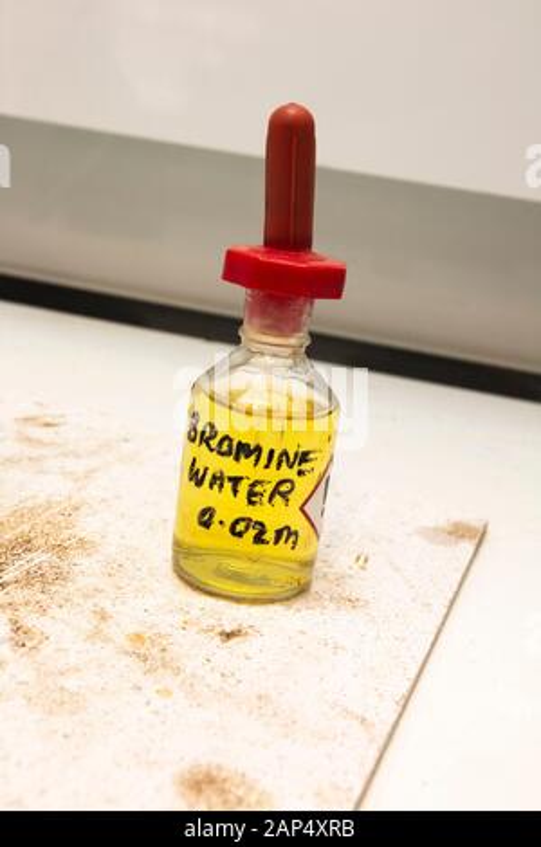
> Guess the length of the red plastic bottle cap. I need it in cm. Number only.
4.9
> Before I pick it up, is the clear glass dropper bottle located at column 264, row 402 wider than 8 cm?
No
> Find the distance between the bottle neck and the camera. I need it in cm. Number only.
37.4
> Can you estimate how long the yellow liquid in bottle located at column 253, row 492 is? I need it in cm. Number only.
5.7
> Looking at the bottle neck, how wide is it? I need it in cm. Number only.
1.7
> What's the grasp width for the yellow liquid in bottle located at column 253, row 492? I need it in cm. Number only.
3.9
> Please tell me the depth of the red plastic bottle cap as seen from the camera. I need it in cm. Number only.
36.6
